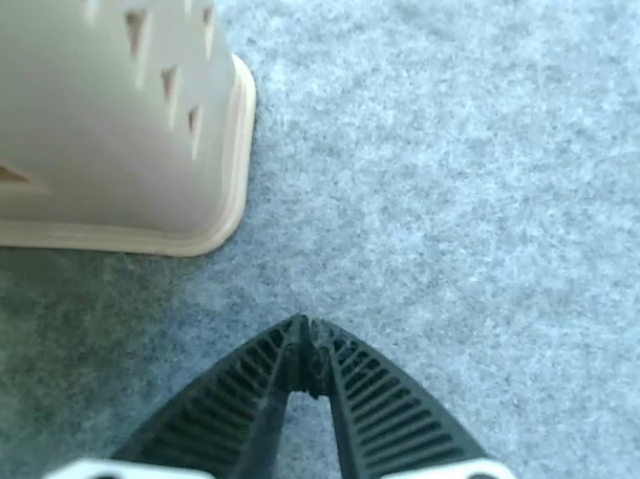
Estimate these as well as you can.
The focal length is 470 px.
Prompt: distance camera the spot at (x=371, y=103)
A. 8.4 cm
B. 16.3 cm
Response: B

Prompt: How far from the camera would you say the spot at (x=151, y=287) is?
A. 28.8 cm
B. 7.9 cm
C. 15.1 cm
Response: C

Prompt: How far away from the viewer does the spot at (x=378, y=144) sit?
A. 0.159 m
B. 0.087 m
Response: A

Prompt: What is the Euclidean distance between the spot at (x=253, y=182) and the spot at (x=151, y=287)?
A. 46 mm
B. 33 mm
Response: A

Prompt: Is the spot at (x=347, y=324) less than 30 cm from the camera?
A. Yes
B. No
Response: A

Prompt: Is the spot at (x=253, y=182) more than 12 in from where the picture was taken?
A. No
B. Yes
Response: A

